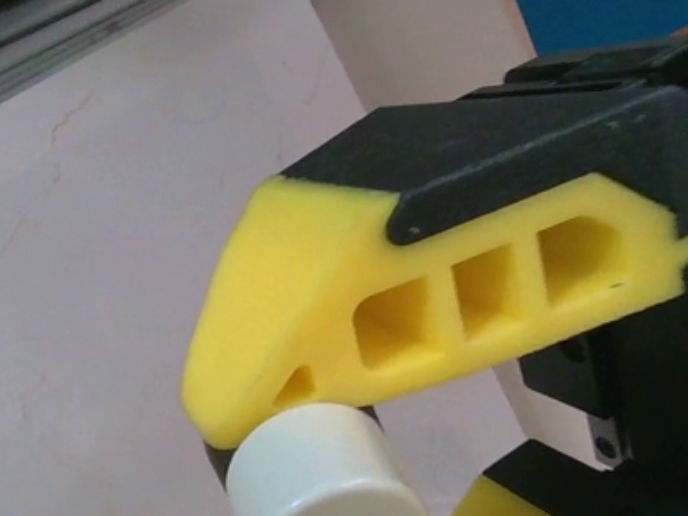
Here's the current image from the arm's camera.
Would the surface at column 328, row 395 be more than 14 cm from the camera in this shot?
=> no
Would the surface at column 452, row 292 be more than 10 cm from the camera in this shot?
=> no
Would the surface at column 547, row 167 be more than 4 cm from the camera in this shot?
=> yes
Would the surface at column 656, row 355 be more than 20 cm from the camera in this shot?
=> no
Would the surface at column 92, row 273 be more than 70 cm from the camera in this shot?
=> no
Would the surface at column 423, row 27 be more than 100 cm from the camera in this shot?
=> no
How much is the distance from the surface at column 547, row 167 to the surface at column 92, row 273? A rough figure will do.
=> Somewhere around 28 cm.
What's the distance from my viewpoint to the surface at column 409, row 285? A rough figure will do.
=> It's roughly 9 cm from the lens.
